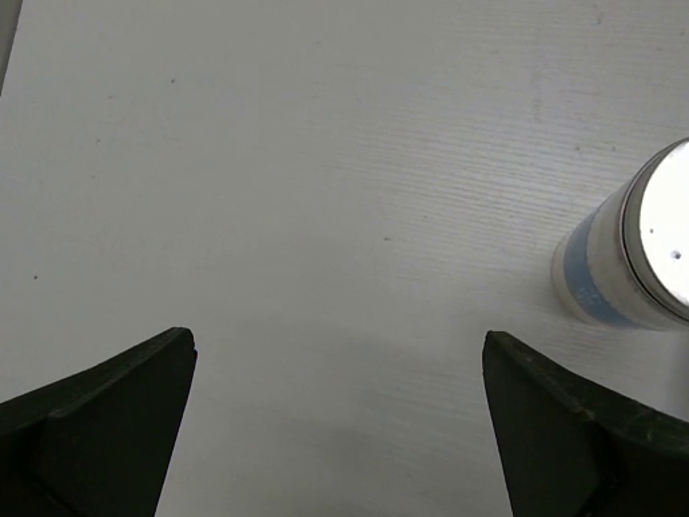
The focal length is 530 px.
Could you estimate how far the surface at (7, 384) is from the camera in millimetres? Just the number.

364

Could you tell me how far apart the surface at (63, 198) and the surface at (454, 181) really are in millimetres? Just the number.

267

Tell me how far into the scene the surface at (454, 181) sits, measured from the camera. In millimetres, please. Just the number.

303

